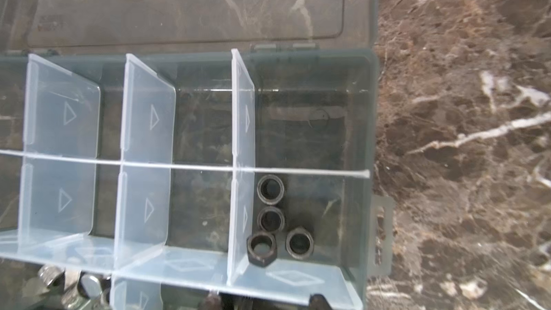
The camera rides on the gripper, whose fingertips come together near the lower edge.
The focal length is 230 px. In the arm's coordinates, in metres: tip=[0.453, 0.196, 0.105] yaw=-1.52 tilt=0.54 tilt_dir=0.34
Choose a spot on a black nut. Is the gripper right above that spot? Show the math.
Black nut: at (261, 243)
Going straight down, the gripper lands at: (284, 253)
Error right in the image ≈ -0.016 m
Error up in the image ≈ 0.009 m
Image right, in the arm's axes = (cos(yaw), sin(yaw)) = (cos(-1.52), sin(-1.52)) = (0.051, -0.999)
Image up, in the arm's axes = (-sin(yaw), cos(yaw)) = (0.999, 0.051)
Move = error right × image right + error up × image up = -0.016 × (0.051, -0.999) + 0.009 × (0.999, 0.051) = (0.008, 0.016) m
Target = tip + move = (0.453, 0.196) + (0.008, 0.016) = (0.461, 0.212) m
Distance to move = √(0.008² + 0.016²) = 0.018 m
Lined up (within 0.02 m)? 0.018 < 0.02, so yes
